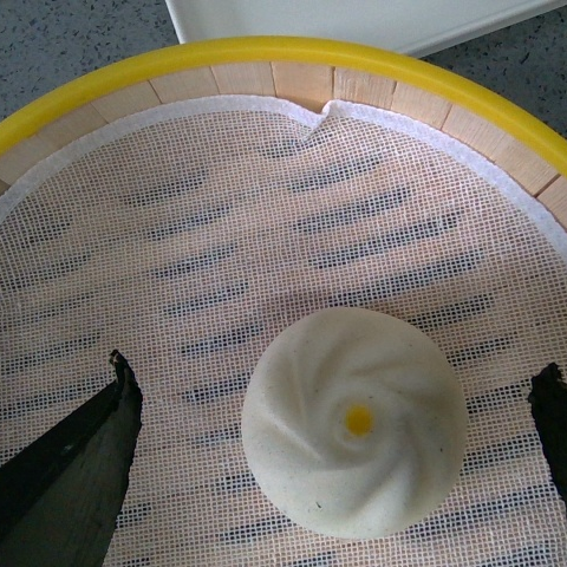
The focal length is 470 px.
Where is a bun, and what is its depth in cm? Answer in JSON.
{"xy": [351, 441], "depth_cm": 10.3}
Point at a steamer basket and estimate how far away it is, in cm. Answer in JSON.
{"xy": [267, 53], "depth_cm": 12.5}
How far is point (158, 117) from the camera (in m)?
0.139
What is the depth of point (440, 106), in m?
0.124
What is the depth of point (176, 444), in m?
0.139
